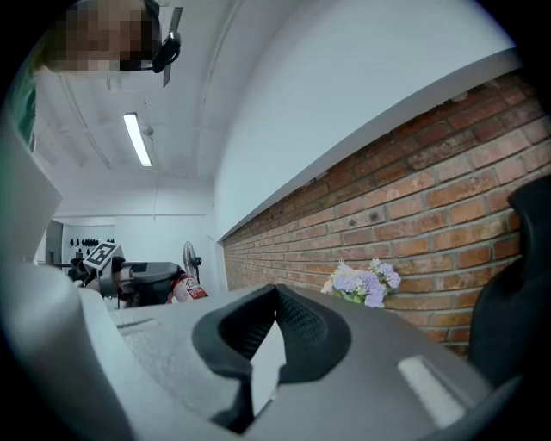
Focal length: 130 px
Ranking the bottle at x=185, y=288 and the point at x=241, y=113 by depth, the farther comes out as the point at x=241, y=113.
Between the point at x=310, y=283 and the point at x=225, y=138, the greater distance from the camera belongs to the point at x=225, y=138.
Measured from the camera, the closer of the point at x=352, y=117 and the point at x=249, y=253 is the point at x=352, y=117.
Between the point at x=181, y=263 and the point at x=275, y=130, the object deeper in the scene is the point at x=181, y=263.
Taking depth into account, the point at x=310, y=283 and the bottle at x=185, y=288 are 61.1 centimeters apart.
